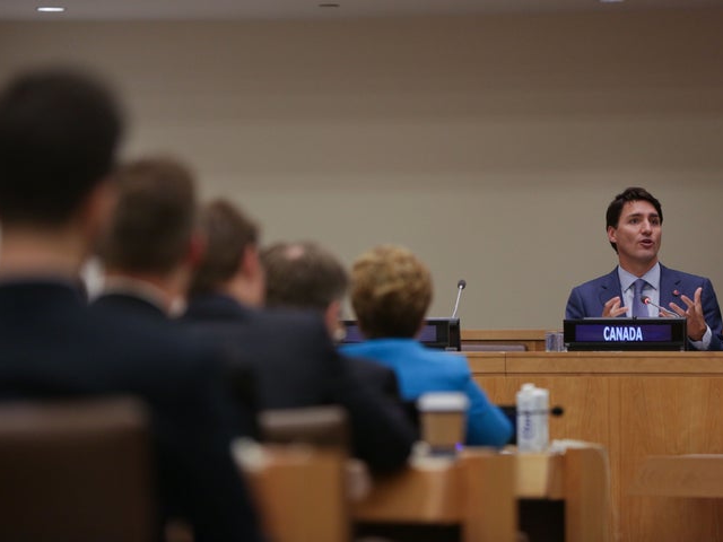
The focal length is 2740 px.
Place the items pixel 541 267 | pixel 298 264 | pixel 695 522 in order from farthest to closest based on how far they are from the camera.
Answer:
pixel 541 267 > pixel 695 522 > pixel 298 264

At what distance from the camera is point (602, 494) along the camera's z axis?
24.2 feet

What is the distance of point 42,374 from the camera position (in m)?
2.79

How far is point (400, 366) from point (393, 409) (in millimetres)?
1119

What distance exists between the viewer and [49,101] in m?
2.98

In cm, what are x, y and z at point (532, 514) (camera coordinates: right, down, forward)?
(50, 71, 796)

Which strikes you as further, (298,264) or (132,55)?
(132,55)

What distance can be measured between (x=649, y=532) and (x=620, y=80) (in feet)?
26.9

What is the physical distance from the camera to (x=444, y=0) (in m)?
17.4

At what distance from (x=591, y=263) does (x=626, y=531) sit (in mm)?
7888

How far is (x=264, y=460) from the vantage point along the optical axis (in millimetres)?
3529

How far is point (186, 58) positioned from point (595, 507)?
39.0 feet

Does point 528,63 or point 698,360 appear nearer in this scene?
point 698,360

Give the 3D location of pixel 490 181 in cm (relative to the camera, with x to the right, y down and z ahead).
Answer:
(88, -61, 1860)

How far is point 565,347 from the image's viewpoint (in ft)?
39.0

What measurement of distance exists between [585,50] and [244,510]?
1565 cm

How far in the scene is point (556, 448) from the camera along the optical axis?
7.52 meters

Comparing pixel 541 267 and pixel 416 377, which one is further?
pixel 541 267

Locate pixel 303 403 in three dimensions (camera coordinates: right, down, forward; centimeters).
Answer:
(-11, 25, 515)

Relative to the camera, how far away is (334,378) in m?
5.29

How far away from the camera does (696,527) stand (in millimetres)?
10615

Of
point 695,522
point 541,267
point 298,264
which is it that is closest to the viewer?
point 298,264

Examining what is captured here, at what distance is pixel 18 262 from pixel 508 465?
2.49 m
